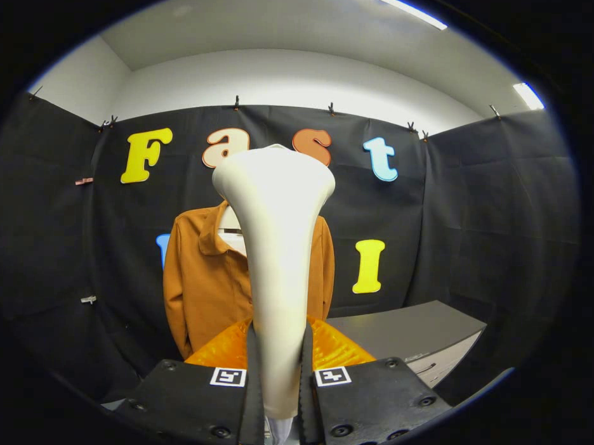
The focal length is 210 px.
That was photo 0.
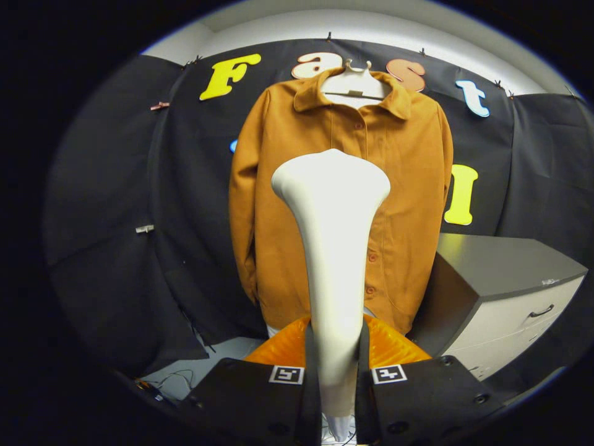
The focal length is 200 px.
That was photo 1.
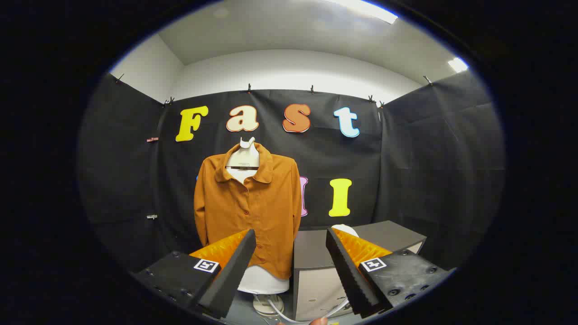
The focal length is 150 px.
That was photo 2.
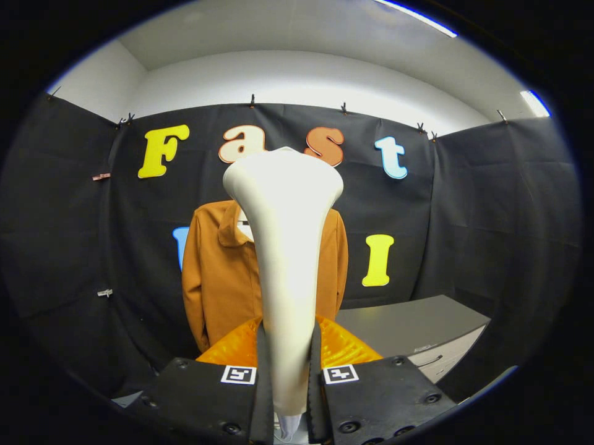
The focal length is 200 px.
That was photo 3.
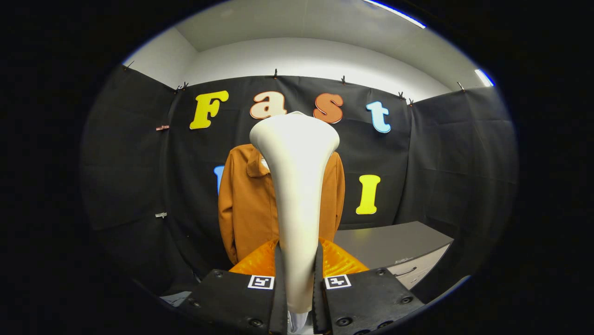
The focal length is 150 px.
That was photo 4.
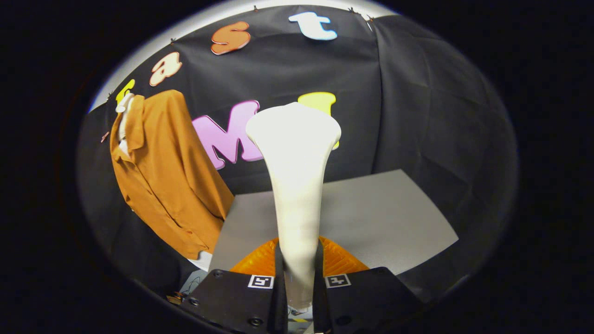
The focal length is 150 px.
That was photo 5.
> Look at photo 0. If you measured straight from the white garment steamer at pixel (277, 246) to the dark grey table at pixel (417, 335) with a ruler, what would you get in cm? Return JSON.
{"estimate_cm": 59.2}
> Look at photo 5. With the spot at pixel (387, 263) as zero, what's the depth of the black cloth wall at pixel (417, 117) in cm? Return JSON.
{"estimate_cm": 31.6}
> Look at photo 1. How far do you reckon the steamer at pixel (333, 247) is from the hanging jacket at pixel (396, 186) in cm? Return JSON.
{"estimate_cm": 27.8}
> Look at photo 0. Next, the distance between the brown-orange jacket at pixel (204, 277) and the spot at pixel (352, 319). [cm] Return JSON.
{"estimate_cm": 46.0}
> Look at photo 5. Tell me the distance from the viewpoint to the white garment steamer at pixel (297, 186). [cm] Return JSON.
{"estimate_cm": 10.9}
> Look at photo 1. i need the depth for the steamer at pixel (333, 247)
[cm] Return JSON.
{"estimate_cm": 10.6}
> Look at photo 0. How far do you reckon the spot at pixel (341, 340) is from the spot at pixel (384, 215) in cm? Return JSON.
{"estimate_cm": 97.6}
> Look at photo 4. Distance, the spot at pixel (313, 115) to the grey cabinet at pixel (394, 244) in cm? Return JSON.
{"estimate_cm": 89.7}
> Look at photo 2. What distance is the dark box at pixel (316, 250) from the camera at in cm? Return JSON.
{"estimate_cm": 43.3}
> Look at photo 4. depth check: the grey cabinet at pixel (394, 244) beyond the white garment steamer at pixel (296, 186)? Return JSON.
{"estimate": true}
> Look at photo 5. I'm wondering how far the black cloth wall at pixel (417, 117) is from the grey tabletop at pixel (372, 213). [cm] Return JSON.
{"estimate_cm": 58.7}
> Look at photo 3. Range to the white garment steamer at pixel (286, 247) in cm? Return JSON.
{"estimate_cm": 10.7}
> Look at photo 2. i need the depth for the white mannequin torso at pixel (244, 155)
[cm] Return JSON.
{"estimate_cm": 55.1}
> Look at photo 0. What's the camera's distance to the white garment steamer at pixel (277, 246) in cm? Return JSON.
{"estimate_cm": 10.7}
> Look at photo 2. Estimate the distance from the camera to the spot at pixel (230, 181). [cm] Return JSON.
{"estimate_cm": 50.7}
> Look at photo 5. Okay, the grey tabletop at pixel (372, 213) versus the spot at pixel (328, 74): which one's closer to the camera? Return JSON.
{"estimate": "grey tabletop at pixel (372, 213)"}
